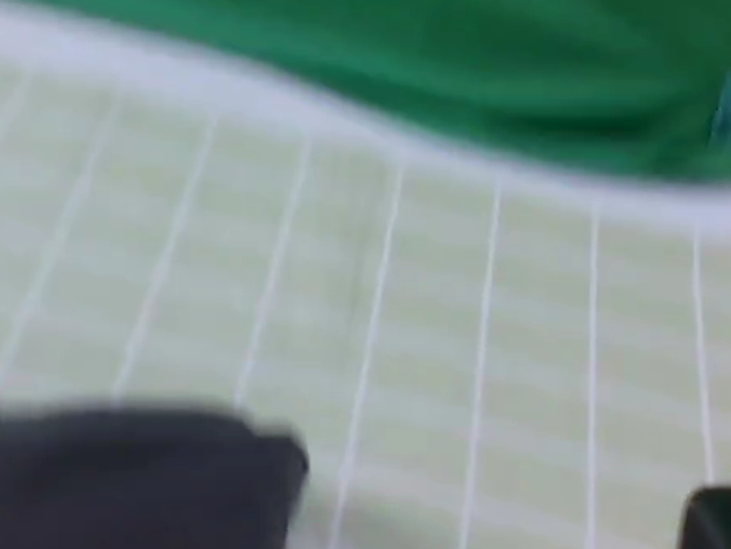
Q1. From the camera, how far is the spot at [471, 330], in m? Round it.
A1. Approximately 0.68 m.

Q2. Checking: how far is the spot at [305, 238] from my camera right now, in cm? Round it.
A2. 70 cm or so.

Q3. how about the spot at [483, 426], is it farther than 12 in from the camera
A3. Yes.

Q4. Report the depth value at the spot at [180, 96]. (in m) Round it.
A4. 0.76 m.

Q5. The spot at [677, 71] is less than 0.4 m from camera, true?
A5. No.

